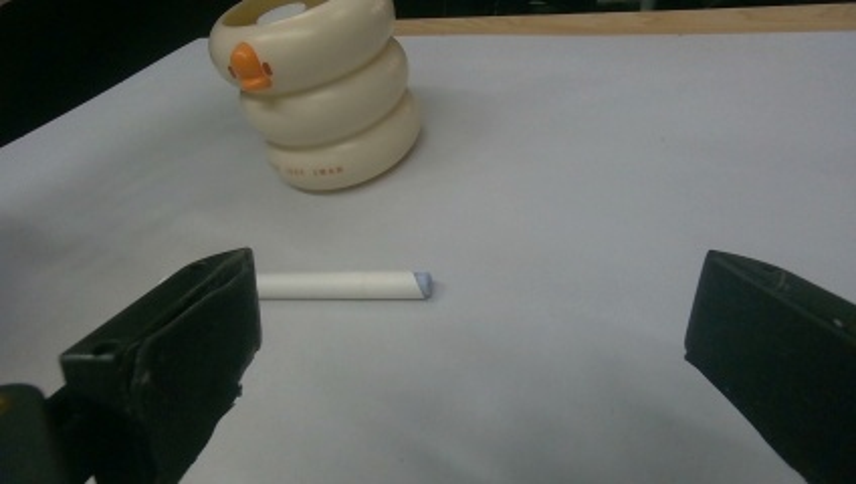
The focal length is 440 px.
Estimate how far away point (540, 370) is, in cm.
16.3
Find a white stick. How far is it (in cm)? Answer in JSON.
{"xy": [402, 285], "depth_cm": 19.3}
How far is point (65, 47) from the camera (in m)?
0.552
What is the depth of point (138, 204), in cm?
31.7
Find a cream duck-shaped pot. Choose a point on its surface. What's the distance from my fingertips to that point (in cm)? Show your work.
Where the fingertips would meet: at (461, 275), depth ≈ 11.2 cm
Cream duck-shaped pot: at (313, 65), depth ≈ 21.1 cm
Ahead = object depth - fingertip depth = 21.1 - 11.2 = 9.9 cm
Right of the fingertips ≈ -6.3 cm
Down from the fingertips ≈ -9.4 cm
Total distance = √(ahead² + right² + down²) = √(9.9² + (-6.3)² + (-9.4)²) = 15.0 cm
